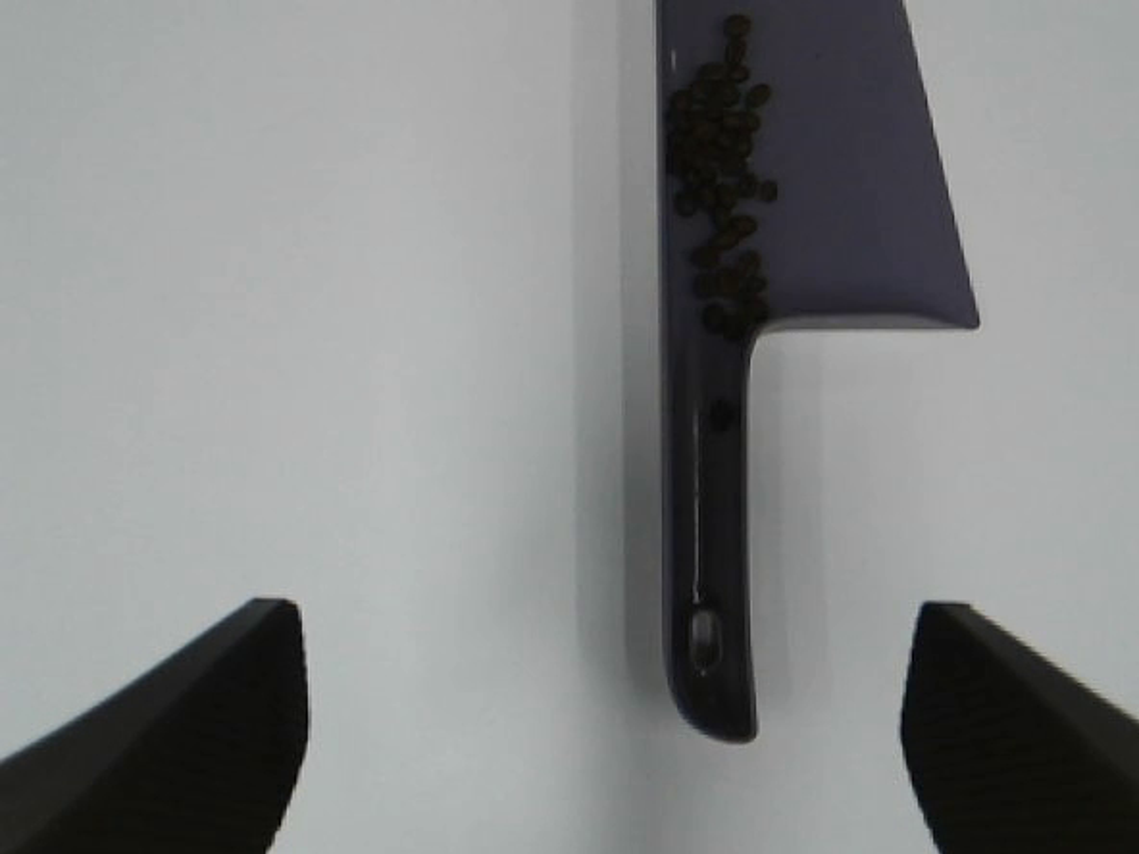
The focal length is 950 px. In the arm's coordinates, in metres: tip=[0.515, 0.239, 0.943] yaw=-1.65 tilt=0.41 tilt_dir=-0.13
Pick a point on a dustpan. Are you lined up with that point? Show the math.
Dustpan: pixel (832, 172)
Spot straight below the gripper: (584, 529)
Error right in the picture ≈ 0.098 m
Error up in the picture ≈ 0.144 m
Picture right, in the arm's axes = (cos(yaw), sin(yaw)) = (cos(-1.65), sin(-1.65)) = (-0.079, -0.997)
Picture up, in the arm's axes = (-sin(yaw), cos(yaw)) = (0.997, -0.079)
Move = error right × picture right + error up × picture up = 0.098 × (-0.079, -0.997) + 0.144 × (0.997, -0.079) = (0.136, -0.109) m
Target = tip + move = (0.515, 0.239) + (0.136, -0.109) = (0.651, 0.130) m
Distance to move = √(0.136² + (-0.109)²) = 0.174 m
Lined up (within 0.02 m)? 0.174 ≥ 0.02, so no
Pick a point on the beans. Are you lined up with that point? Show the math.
Beans: pixel (714, 172)
Spot straight below the gripper: (584, 529)
Error right in the picture ≈ 0.050 m
Error up in the picture ≈ 0.142 m
Picture right, in the arm's axes = (cos(yaw), sin(yaw)) = (cos(-1.65), sin(-1.65)) = (-0.079, -0.997)
Picture up, in the arm's axes = (-sin(yaw), cos(yaw)) = (0.997, -0.079)
Move = error right × picture right + error up × picture up = 0.050 × (-0.079, -0.997) + 0.142 × (0.997, -0.079) = (0.138, -0.061) m
Target = tip + move = (0.515, 0.239) + (0.138, -0.061) = (0.653, 0.178) m
Distance to move = √(0.138² + (-0.061)²) = 0.151 m
Lined up (within 0.02 m)? 0.151 ≥ 0.02, so no
